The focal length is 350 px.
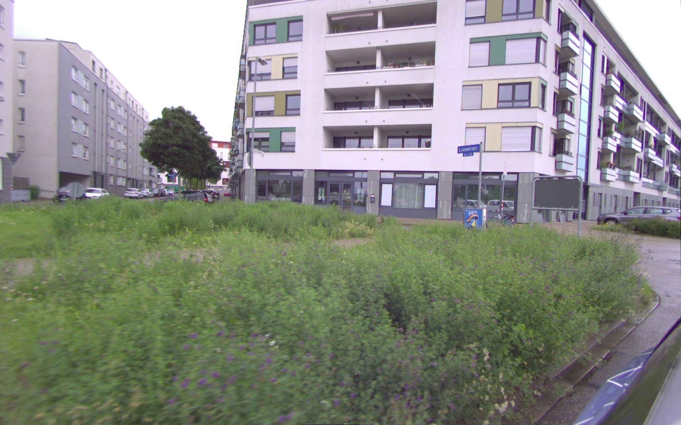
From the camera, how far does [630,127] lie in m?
42.6

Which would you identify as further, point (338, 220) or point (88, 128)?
point (88, 128)

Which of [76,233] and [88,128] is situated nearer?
[76,233]

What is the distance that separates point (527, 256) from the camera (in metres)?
4.66

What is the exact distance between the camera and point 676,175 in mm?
63130

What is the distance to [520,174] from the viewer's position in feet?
76.4

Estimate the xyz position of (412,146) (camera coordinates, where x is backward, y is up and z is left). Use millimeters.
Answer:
(-28191, 4825, -6103)

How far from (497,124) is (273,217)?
19.2 meters

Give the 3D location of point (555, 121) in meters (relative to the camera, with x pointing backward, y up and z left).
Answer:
(-24.79, 5.89, -15.48)

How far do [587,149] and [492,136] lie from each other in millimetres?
13588

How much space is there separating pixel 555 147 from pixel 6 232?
110 feet

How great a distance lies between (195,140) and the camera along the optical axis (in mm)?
29778

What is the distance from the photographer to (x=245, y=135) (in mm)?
29900

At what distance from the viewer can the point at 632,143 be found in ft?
127

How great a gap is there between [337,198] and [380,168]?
13.2 feet

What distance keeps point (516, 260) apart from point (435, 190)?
2078 centimetres

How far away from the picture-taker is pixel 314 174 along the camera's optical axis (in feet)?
89.8

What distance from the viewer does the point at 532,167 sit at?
2302 cm

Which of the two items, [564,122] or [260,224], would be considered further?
[564,122]

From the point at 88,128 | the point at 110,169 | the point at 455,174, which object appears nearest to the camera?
the point at 455,174

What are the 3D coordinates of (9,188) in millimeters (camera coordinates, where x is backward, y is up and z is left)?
(-28251, 1497, 26183)

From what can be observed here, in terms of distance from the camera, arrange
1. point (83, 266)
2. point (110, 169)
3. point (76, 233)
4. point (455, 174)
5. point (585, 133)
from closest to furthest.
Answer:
point (83, 266) < point (76, 233) < point (455, 174) < point (585, 133) < point (110, 169)

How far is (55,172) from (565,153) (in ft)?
152
